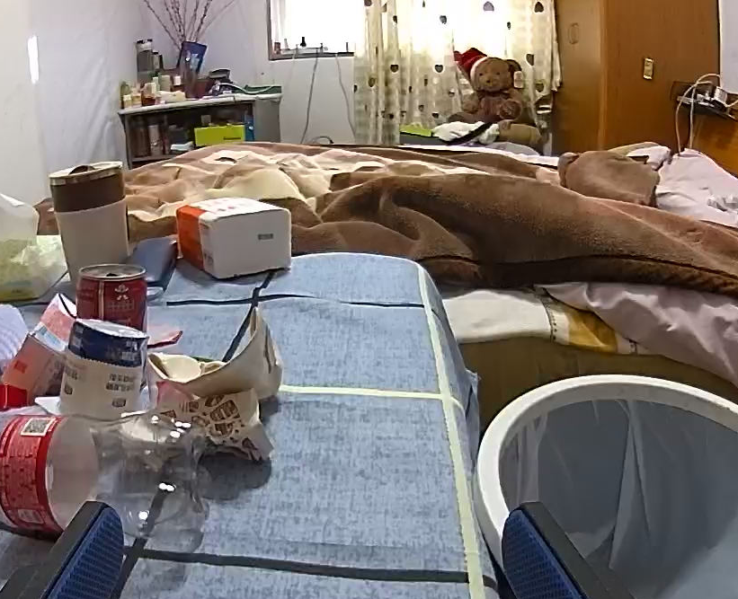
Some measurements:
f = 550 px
I'd like to know which is nearer the camera: the point at column 518, row 427 or the point at column 134, row 105.
The point at column 518, row 427.
Estimate the distance from the camera to the point at column 61, row 187. Report lengths in centimetres.
51.3 centimetres.
Is the camera closer to the point at column 14, row 128 than to the point at column 673, row 271? Yes or no?
No.
Give me the depth of the point at column 588, row 274. Report lengths in centimetres.
76.2 centimetres.
Please verify whether the lens is less than 40 centimetres from the point at column 695, row 363. Yes or no?
No.
How much is the distance from the point at column 518, row 427 to the point at column 673, row 271 in centimetres?
52.7 centimetres.
